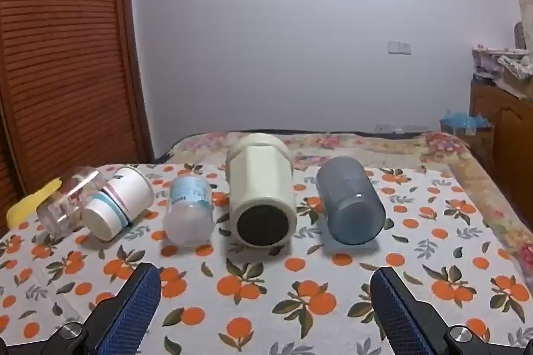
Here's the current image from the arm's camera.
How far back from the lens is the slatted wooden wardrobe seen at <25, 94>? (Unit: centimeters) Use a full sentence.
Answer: Measured from the camera, the slatted wooden wardrobe seen at <25, 94> is 72.4 cm away.
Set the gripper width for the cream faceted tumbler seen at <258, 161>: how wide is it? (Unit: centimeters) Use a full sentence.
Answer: The breadth of the cream faceted tumbler seen at <258, 161> is about 6.7 cm.
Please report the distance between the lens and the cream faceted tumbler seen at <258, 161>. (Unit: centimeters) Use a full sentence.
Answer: The cream faceted tumbler seen at <258, 161> sits 35.4 cm from the camera.
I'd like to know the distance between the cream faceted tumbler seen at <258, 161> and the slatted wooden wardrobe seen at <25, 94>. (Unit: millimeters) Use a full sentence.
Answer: The distance separating the cream faceted tumbler seen at <258, 161> and the slatted wooden wardrobe seen at <25, 94> is roughly 849 mm.
